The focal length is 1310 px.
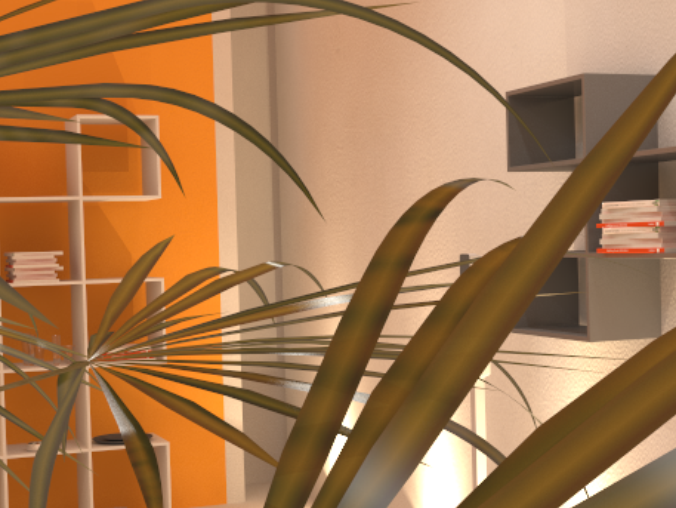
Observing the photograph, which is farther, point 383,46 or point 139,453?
point 383,46

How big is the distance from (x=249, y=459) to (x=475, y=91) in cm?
319

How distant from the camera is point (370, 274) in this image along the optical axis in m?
0.86

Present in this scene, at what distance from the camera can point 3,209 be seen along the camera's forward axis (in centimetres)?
651

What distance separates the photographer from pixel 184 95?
1.22 m

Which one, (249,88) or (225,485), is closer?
(225,485)

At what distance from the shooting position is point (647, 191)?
3.92 m

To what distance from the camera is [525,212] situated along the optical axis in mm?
4704

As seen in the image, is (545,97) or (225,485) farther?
(225,485)

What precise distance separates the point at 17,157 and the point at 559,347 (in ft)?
10.5

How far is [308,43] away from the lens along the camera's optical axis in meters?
6.81

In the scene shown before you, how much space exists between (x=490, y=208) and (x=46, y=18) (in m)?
2.78

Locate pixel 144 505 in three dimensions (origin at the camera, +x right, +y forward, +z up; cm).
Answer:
(-100, 675, -130)

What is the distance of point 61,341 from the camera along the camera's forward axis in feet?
21.7

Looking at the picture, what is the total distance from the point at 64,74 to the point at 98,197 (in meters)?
0.75

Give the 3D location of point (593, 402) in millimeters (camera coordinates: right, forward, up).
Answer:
(154, 783, -89)

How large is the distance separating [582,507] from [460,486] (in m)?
4.73

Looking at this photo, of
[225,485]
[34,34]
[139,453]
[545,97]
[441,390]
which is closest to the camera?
[441,390]

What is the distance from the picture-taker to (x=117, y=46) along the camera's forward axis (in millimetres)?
1058

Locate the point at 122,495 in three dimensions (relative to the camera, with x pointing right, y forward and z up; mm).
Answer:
(-1106, 6712, -1236)

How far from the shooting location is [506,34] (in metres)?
4.81

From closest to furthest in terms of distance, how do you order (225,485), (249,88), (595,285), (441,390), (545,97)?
(441,390), (595,285), (545,97), (225,485), (249,88)

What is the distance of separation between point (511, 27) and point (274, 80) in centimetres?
293
